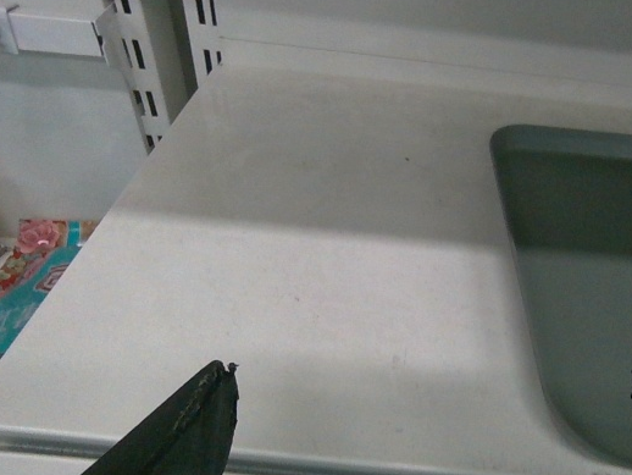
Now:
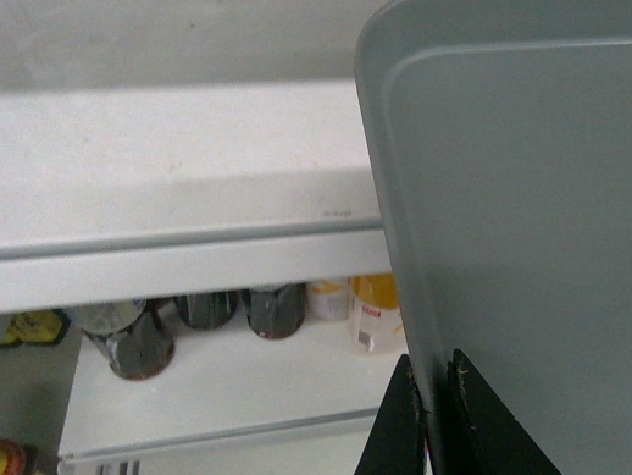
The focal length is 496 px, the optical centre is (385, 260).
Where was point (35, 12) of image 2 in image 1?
[250, 125]
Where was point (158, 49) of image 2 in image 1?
[371, 184]
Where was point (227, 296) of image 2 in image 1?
hidden
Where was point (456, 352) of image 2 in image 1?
on the gripper
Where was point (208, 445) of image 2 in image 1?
out of view
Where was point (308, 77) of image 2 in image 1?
[541, 248]
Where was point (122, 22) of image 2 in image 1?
[334, 145]
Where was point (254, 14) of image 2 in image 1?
[470, 152]
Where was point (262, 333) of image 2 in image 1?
out of view
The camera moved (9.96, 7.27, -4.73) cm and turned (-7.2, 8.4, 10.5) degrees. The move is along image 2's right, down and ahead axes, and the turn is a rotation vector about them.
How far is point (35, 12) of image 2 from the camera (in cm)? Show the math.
Match in image 1: (250, 125)
Lens distortion: small
With the camera's turn undone = (250, 125) rotated by (7.2, -8.4, -10.5) degrees = (129, 83)
Parallax in x = 129 - 35 = 94 px
Pixels from centre = 129 - 385 = -256 px
Depth = (focal length * move right - pixels from centre * move ahead) / parallax = (496 * 9.96 - (-256) * (-4.73)) / 94 = (4940.16 - 1210.88) / 94 = 3729.28 / 94 = 39.7 cm
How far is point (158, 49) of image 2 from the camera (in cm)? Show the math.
Match in image 1: (371, 184)
Lens distortion: small
With the camera's turn undone = (371, 184) rotated by (7.2, -8.4, -10.5) degrees = (276, 128)
Parallax in x = 276 - 158 = 118 px
Pixels from centre = 276 - 385 = -109 px
Depth = (focal length * move right - pixels from centre * move ahead) / parallax = (496 * 9.96 - (-109) * (-4.73)) / 118 = (4940.16 - 515.57) / 118 = 4424.59 / 118 = 37.5 cm
